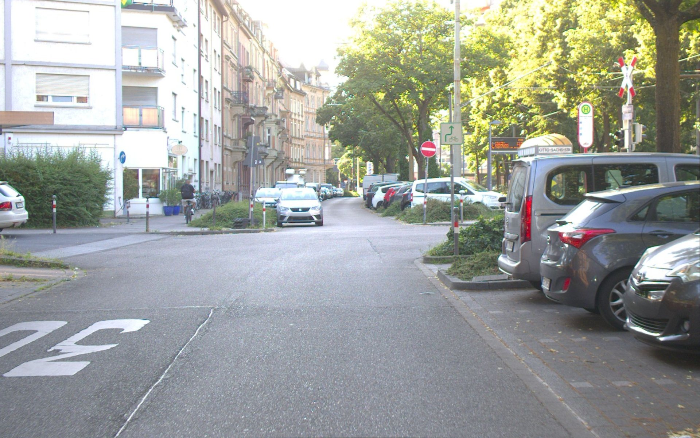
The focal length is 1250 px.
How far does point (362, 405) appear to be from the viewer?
28.9ft

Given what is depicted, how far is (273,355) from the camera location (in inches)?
444

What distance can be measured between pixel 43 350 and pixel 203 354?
1.62 m

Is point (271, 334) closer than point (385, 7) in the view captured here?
Yes

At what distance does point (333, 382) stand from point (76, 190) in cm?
3217

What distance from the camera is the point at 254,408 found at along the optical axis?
871 centimetres

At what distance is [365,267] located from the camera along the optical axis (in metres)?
21.6

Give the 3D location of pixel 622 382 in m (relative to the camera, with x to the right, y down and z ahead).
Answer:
(2.15, 1.30, 9.79)

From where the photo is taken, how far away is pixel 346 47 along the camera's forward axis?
69679 mm

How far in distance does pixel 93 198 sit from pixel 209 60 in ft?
126

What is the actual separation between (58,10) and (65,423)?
166ft

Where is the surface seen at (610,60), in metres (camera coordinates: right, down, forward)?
(13.07, -7.62, 62.04)

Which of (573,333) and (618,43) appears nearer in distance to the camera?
(573,333)

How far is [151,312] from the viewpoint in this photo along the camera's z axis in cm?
1489

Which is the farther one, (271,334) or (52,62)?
(52,62)

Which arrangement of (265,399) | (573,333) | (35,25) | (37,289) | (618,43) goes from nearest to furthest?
(265,399)
(573,333)
(37,289)
(35,25)
(618,43)

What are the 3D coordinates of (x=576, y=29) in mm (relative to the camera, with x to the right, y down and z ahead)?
(12771, -10259, 69651)

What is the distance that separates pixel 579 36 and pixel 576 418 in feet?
185

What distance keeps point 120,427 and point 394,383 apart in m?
2.54

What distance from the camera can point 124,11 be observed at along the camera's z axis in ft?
190

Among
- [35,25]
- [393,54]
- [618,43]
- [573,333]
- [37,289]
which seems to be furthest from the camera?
[393,54]

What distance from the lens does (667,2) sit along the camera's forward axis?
19.4 m

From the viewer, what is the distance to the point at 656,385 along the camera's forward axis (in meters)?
9.55
